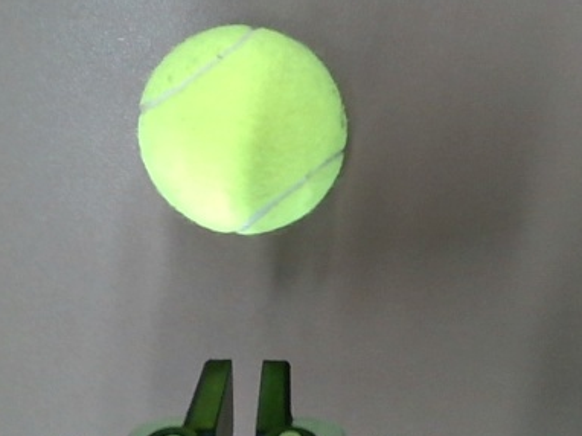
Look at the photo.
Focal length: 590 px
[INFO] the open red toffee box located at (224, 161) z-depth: Not in frame.
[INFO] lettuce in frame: No.
